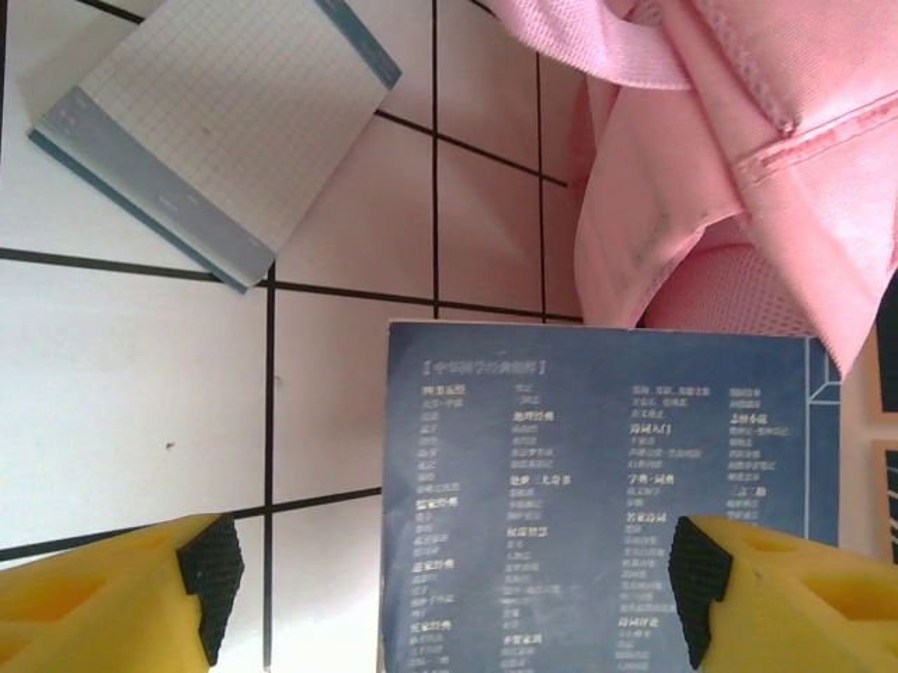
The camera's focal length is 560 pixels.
1. Q: in the gripper frame, how should the end effector translate to align with the bag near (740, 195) (cm)? Format: JSON Use signs: + is right and down.
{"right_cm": 8.3, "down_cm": -3.9}
2. Lateral offset, tool tip to the book near (550, 452) (cm)? Format: JSON Positive means right.
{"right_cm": 2.6}
3. The book near (550, 452): how far in front of the fingers, along the direction the hand points (cm)? Format: JSON
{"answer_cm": 4.9}
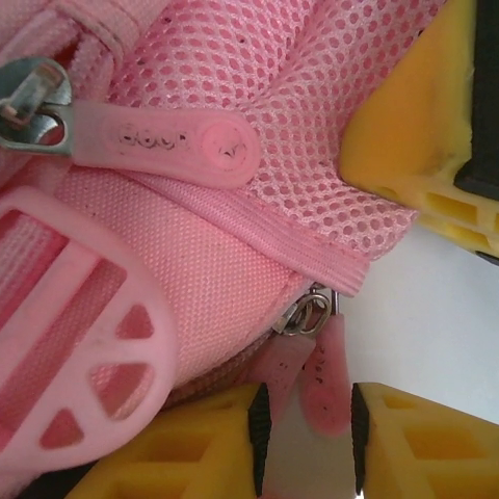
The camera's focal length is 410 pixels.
4. Lateral offset, tool tip to the pink plastic buckle near (72, 400) (cm)? Format: JSON Count right as positive.
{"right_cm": -3.2}
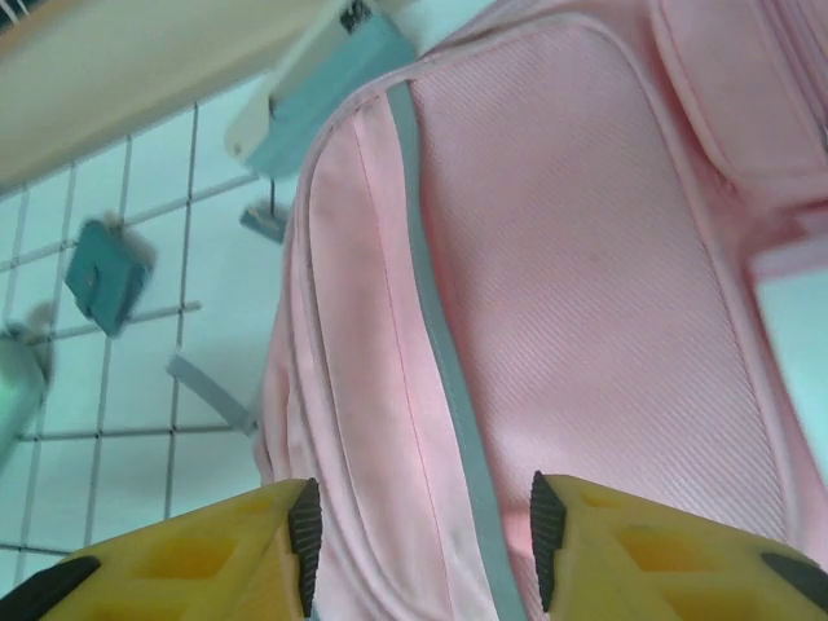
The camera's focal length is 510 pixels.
5. Lateral offset, tool tip to the pink bag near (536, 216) (cm)? Format: JSON Positive means right.
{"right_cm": 5.0}
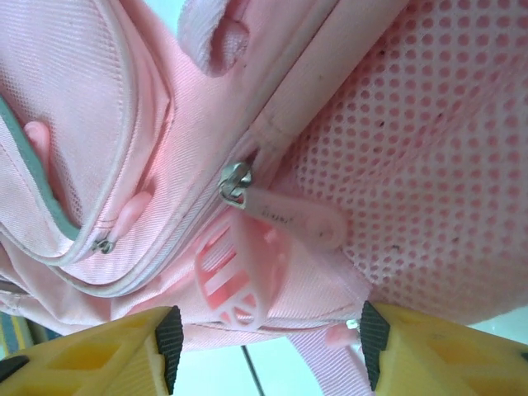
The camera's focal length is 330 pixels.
6. Lateral offset, tool tip to the zip slider near (318, 224) (cm)? Format: JSON Positive means right.
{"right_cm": 1.2}
